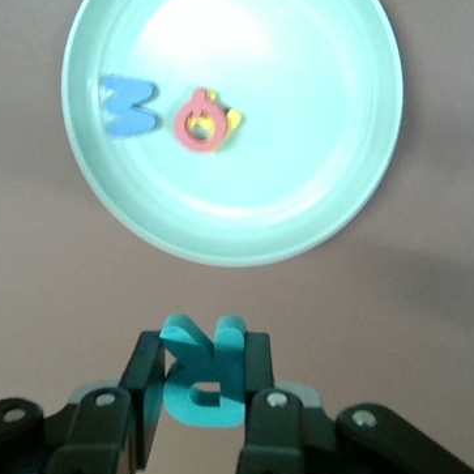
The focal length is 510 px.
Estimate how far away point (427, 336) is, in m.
0.331
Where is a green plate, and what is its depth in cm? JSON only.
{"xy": [235, 4], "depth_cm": 29.6}
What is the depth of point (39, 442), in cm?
10.8
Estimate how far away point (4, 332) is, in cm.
39.2
